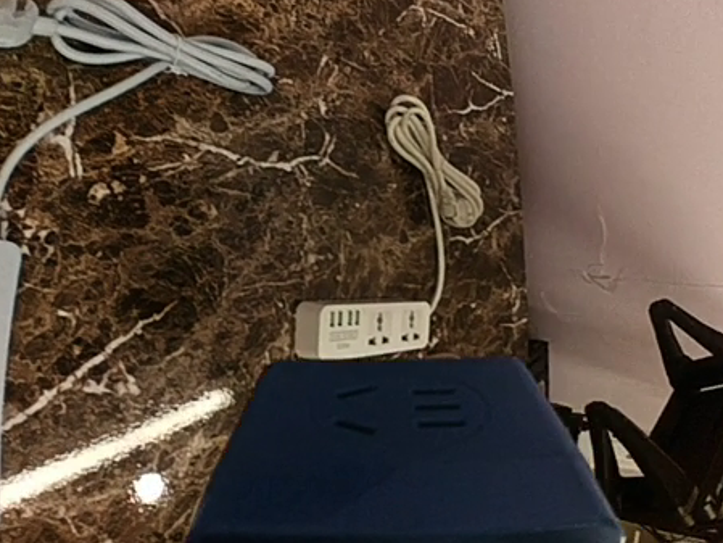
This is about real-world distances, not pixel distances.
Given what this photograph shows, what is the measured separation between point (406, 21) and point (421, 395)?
0.56 meters

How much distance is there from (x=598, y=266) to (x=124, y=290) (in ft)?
2.29

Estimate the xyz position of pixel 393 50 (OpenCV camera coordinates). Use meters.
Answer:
(0.032, -0.235, 0.557)

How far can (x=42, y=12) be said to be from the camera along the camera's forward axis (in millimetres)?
293

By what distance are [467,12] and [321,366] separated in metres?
0.67

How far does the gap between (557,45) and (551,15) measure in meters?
0.05

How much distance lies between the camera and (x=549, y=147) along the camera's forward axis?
0.82 m

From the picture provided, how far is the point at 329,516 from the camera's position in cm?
6.5

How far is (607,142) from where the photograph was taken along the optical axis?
0.76 m

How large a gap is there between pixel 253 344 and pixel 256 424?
0.36 metres

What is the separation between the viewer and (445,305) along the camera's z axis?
0.65 metres

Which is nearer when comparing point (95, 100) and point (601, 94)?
point (95, 100)

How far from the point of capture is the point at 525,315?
0.82 meters

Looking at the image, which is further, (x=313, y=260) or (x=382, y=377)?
(x=313, y=260)

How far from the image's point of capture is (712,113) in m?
0.64

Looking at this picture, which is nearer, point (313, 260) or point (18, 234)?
point (18, 234)

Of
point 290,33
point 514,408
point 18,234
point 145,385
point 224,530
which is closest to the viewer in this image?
point 224,530

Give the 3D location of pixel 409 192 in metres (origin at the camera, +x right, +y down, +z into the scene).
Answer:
(0.052, -0.085, 0.590)

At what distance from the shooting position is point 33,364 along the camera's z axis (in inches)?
12.19

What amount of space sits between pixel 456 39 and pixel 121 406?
559mm

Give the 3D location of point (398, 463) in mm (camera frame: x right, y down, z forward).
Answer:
(5, 28, 76)

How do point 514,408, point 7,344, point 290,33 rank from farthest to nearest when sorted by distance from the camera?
point 290,33 → point 7,344 → point 514,408

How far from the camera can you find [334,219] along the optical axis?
50.7 centimetres
